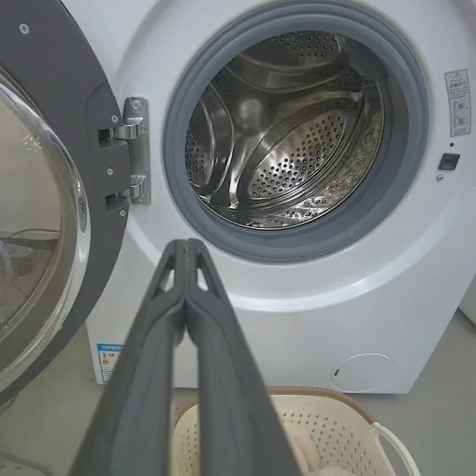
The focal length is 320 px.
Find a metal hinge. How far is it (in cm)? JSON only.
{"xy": [132, 131], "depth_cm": 38.2}
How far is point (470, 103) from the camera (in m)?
0.374
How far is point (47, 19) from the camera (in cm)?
26.1
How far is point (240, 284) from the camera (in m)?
0.509
